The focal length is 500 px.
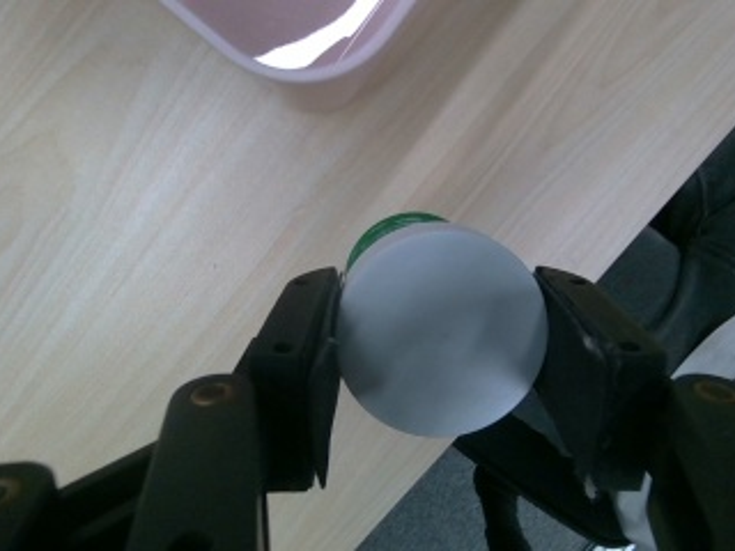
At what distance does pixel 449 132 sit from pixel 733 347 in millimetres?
268

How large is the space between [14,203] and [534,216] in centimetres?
25.0

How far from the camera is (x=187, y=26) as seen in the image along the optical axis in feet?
0.731

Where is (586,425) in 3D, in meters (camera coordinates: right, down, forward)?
(0.035, 0.024, 0.077)

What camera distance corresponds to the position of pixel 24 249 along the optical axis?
0.239 m

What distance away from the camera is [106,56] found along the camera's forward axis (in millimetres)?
223

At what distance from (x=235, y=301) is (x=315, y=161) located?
81mm

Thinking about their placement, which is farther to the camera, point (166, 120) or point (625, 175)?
point (625, 175)

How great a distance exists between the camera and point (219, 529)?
49 millimetres

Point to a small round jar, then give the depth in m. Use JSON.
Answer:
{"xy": [442, 329], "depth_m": 0.090}

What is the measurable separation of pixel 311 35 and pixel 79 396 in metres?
0.211

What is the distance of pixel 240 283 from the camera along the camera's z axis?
252mm

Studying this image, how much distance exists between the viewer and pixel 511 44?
23.6cm

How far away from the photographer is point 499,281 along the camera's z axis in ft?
0.294

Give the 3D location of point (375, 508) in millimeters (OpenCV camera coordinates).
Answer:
(5, 137, 293)

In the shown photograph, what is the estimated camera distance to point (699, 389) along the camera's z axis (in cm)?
6.6

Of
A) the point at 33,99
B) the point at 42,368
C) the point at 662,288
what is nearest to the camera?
the point at 33,99

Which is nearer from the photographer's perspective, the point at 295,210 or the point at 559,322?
the point at 559,322
